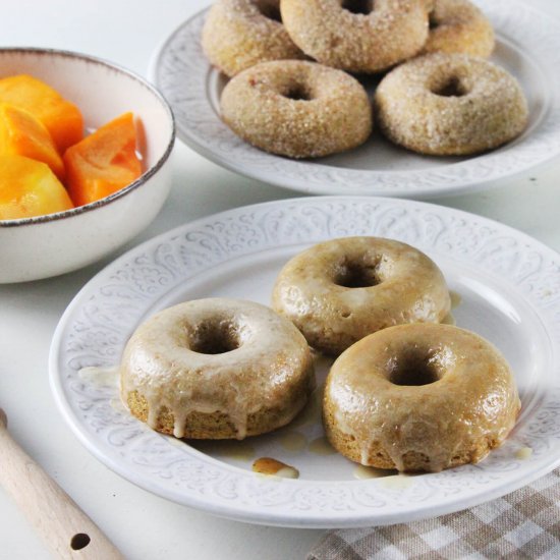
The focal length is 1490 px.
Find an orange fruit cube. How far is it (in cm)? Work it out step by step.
Location: (103, 161)
Opposite edges: (72, 200), (133, 117)
Span in the image = √((133 - 72)² + (200 - 117)²) = 103 px
Actual span ≈ 4.9 cm
Depth = focal length × actual span / span in the image = 1490 × 4.9 / 103 = 70.9 cm
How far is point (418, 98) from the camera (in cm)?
77.2
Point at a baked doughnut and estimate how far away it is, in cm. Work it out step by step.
Location: (216, 370)
Opposite edges: (120, 372), (312, 368)
Span in the image = √((312 - 120)² + (372 - 368)²) = 192 px
Actual span ≈ 7.4 cm
Depth = focal length × actual span / span in the image = 1490 × 7.4 / 192 = 57.4 cm
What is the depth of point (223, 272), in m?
0.680
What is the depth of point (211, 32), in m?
0.843
